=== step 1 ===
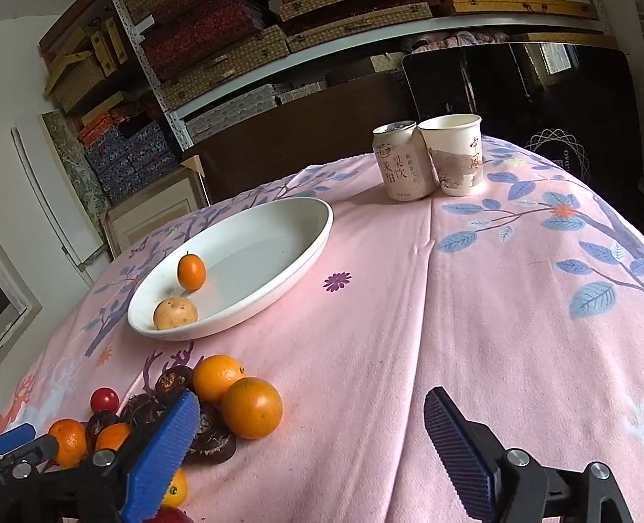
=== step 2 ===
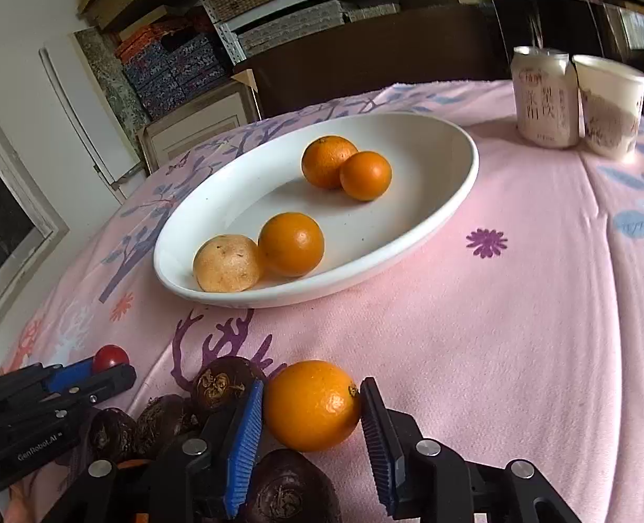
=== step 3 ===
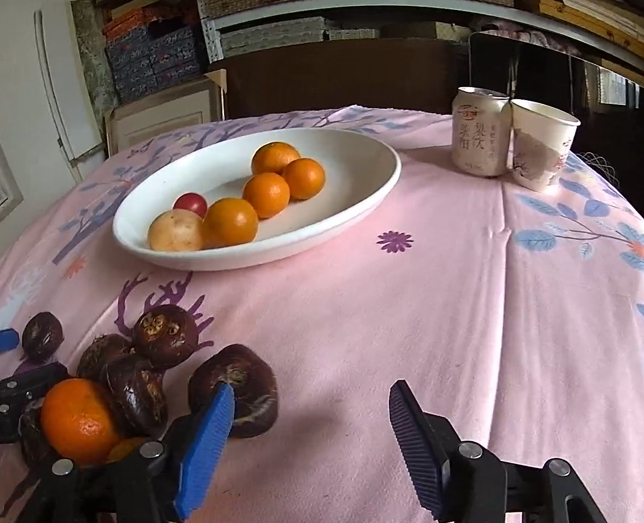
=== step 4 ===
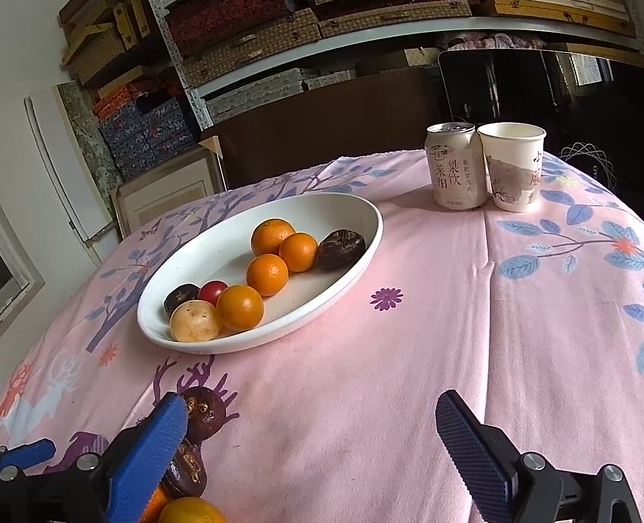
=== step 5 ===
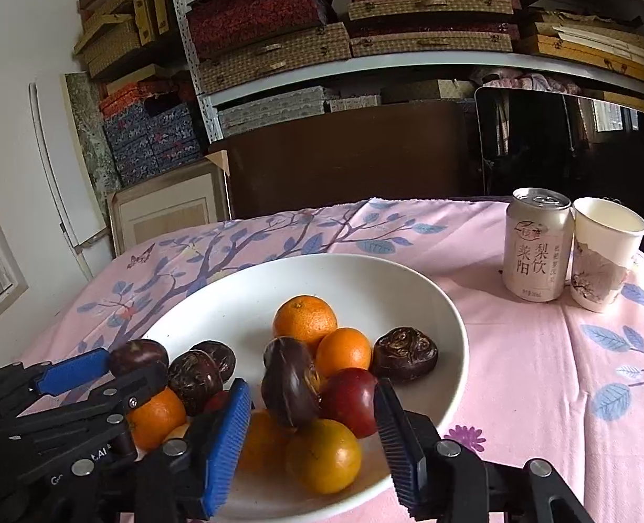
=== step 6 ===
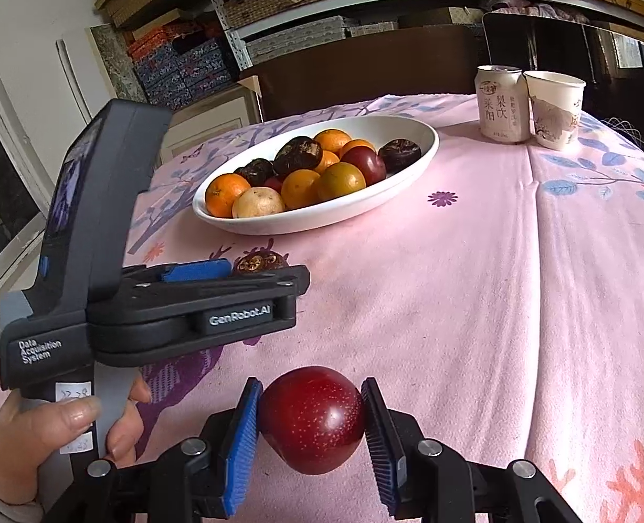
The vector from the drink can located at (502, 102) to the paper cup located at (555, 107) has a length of 6.2 cm.
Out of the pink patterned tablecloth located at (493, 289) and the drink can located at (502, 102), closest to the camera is the pink patterned tablecloth.
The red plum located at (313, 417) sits 9.2 cm from the camera.
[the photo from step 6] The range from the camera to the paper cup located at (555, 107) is 24.5 cm.
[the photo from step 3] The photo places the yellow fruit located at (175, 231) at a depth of 19.8 cm.
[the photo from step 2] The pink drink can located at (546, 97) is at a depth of 19.8 cm.
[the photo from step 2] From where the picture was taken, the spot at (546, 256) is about 14.9 cm away.
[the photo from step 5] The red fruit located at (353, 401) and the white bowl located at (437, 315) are 10.1 cm apart.
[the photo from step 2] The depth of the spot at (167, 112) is 124.9 cm.
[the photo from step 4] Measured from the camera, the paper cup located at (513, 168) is 26.6 cm away.
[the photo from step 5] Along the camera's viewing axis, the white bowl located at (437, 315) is 21.8 cm out.
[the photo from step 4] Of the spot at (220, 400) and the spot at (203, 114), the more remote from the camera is the spot at (203, 114).
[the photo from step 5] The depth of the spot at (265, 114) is 107.2 cm.
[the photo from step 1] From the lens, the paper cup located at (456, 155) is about 31.0 cm away.
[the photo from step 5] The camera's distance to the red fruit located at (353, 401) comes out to 14.8 cm.
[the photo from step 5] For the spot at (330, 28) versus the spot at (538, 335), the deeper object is the spot at (330, 28).
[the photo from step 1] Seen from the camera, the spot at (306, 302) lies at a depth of 27.6 cm.
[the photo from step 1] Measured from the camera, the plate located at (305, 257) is 26.6 cm away.
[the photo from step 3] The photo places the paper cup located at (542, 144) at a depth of 23.8 cm.
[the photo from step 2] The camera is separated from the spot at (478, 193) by 20.8 cm.
